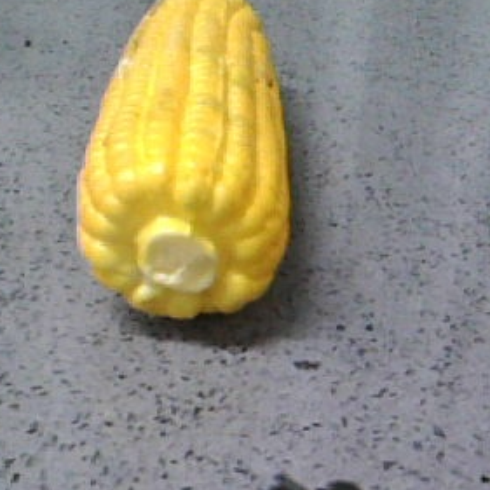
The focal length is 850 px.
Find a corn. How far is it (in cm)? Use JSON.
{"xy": [182, 215], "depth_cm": 18.3}
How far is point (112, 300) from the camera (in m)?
0.218
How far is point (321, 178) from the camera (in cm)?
28.0
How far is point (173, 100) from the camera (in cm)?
20.3
